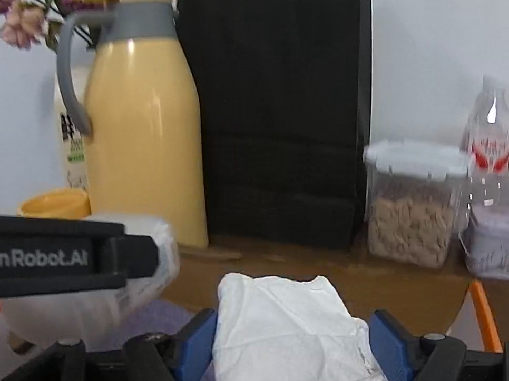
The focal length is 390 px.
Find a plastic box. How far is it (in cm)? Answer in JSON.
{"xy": [415, 179], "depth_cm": 40.7}
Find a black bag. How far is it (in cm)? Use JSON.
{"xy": [278, 57], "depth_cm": 43.3}
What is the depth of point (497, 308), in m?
0.36
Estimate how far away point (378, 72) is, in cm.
50.6
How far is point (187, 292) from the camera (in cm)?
34.1
